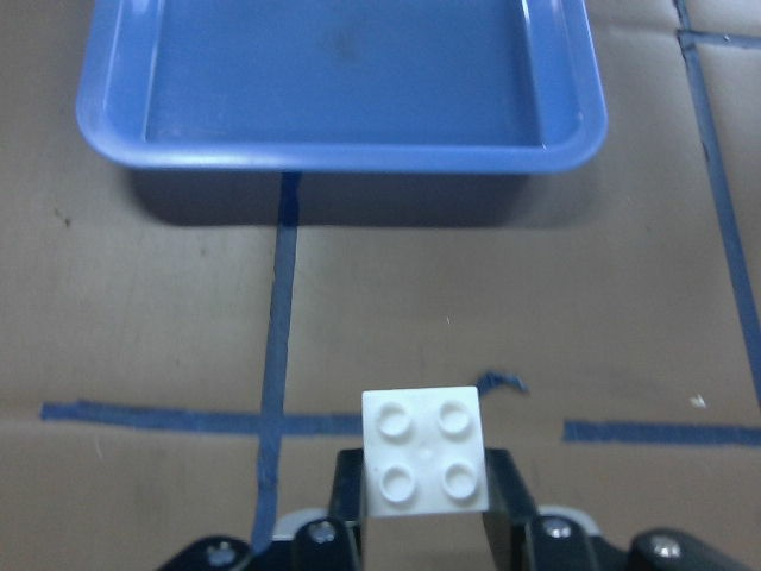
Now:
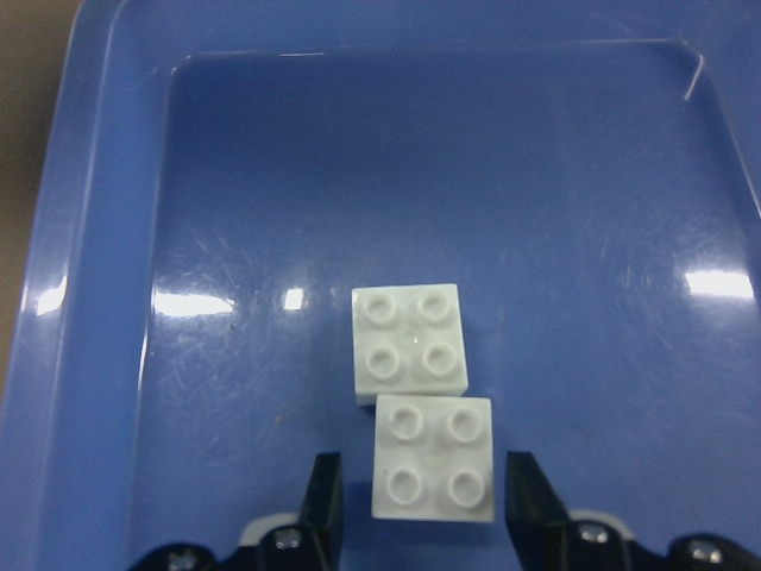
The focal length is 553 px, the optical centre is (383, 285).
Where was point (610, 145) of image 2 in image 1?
out of view
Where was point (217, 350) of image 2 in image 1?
out of view
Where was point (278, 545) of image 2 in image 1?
on the gripper
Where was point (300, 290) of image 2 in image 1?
out of view
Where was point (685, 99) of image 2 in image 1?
out of view
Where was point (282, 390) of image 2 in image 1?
out of view
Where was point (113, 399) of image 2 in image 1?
out of view
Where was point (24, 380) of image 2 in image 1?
out of view
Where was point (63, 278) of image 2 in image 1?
out of view
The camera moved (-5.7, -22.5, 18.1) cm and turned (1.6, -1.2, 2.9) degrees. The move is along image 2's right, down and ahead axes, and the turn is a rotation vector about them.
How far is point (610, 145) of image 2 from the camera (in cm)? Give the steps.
Same point in image 1: out of view, so can't triangulate
Depth by eye: about 21.2 cm
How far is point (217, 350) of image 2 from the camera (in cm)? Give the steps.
Same point in image 1: out of view, so can't triangulate
Depth by eye: about 18.0 cm
